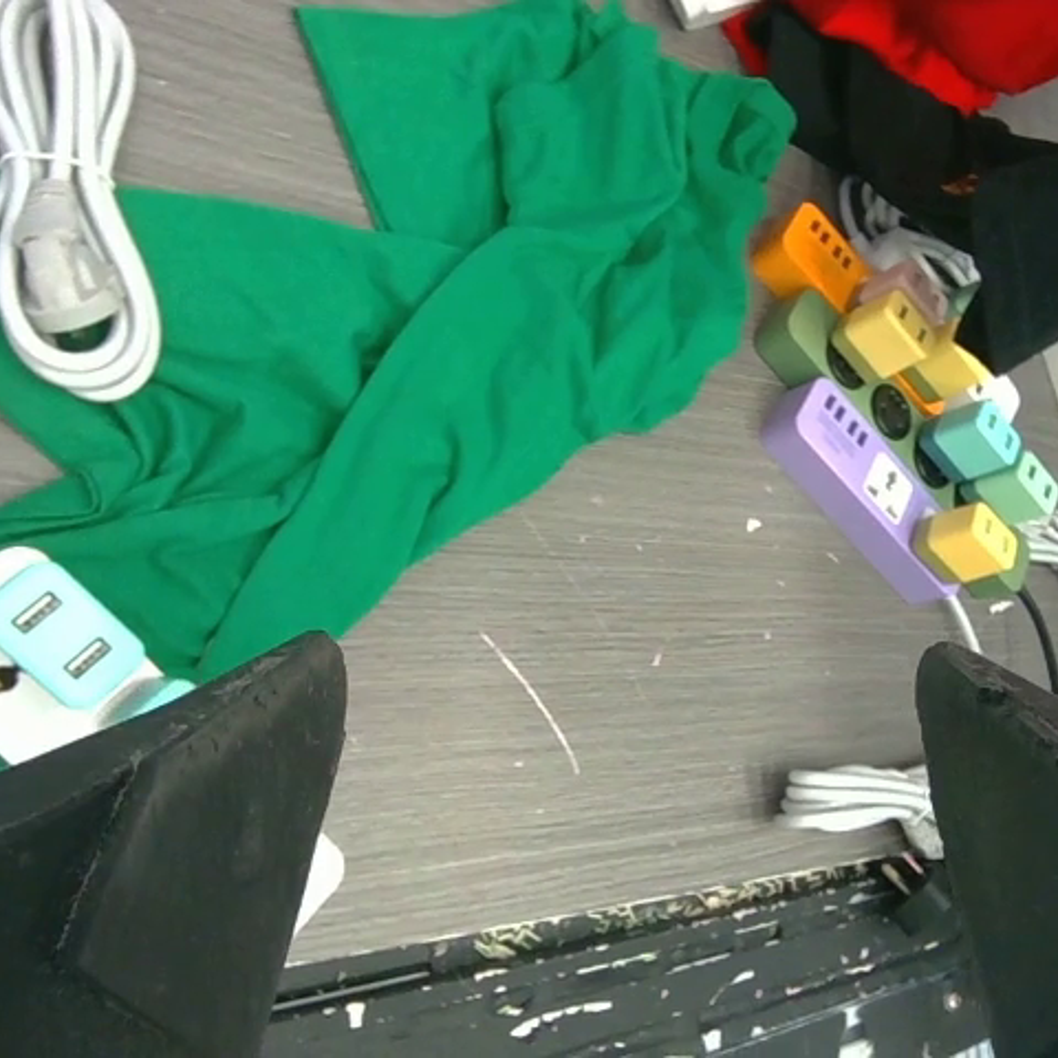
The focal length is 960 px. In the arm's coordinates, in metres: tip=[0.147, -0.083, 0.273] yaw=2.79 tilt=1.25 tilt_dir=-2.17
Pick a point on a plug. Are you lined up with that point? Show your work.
Plug: pixel (69, 276)
Going straight down, the gripper lands at: (217, 750)
Offset right in the image ≈ -0.076 m
Offset up in the image ≈ 0.150 m
Image right, in the arm's axes = (cos(yaw), sin(yaw)) = (cos(2.79), sin(2.79)) = (-0.939, 0.344)
Image up, in the arm's axes = (-sin(yaw), cos(yaw)) = (-0.344, -0.939)
Move = offset right · image right + offset up · image up = -0.076 · (-0.939, 0.344) + 0.150 · (-0.344, -0.939) = (0.020, -0.167) m
Goal = tip + move = (0.147, -0.083) + (0.020, -0.167) = (0.167, -0.250) m
Length of the move = √(0.020² + (-0.167)²) = 0.168 m
Lined up (within 0.02 m)? 0.168 ≥ 0.02, so no
